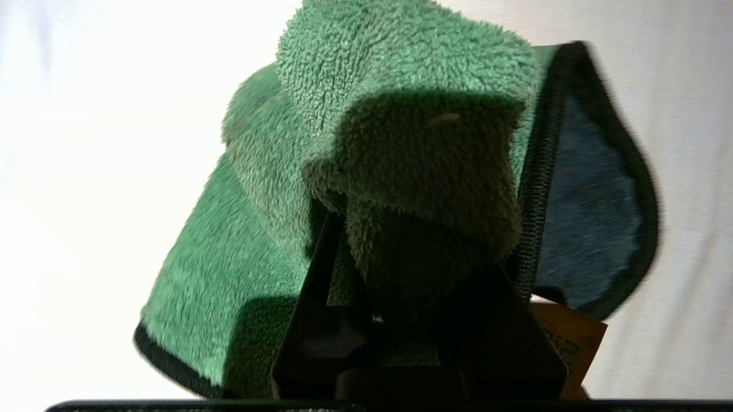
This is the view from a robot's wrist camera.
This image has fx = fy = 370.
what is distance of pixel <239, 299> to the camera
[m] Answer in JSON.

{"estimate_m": 0.131}

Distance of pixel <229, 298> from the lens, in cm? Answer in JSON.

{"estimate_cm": 13.1}

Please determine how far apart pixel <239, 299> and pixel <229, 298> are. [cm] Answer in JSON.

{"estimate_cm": 0.4}

